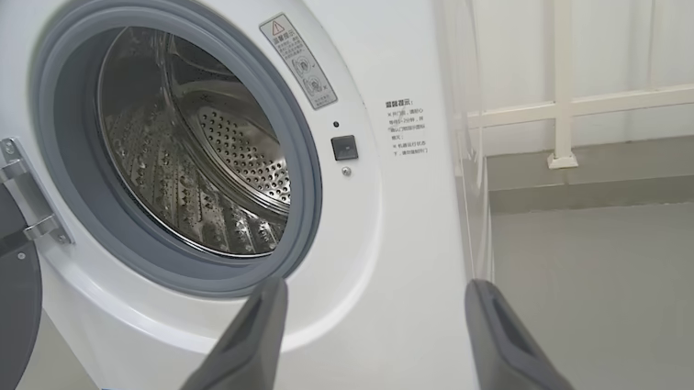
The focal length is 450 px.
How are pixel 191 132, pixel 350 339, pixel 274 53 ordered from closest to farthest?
pixel 274 53
pixel 350 339
pixel 191 132

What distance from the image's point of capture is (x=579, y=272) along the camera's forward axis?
36.08 inches

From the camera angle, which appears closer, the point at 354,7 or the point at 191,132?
the point at 354,7

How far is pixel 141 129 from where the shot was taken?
801 mm

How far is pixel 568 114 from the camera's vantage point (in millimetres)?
1197

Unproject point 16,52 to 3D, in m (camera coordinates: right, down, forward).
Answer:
(-0.335, -0.143, 0.484)

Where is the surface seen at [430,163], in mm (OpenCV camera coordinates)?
(68, -26, 382)

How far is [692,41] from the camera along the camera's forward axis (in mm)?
1062

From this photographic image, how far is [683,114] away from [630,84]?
19.8 cm

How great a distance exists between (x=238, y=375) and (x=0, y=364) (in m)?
0.604

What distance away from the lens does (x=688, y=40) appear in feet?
3.488

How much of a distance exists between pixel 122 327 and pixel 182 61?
46.7 cm

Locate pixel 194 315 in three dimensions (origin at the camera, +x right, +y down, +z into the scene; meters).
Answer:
(-0.198, 0.155, 0.574)

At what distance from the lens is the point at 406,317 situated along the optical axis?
45.5 centimetres

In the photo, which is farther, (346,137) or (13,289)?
(13,289)

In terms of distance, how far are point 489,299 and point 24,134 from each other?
59.2 cm

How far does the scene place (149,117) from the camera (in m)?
0.815

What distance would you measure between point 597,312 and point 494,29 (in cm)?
75.4

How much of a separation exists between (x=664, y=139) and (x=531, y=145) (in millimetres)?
357

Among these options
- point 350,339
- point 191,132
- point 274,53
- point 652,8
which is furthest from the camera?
point 652,8

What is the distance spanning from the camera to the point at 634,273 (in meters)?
0.869

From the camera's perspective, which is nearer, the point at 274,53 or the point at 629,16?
the point at 274,53

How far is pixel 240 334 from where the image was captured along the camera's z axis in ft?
0.292
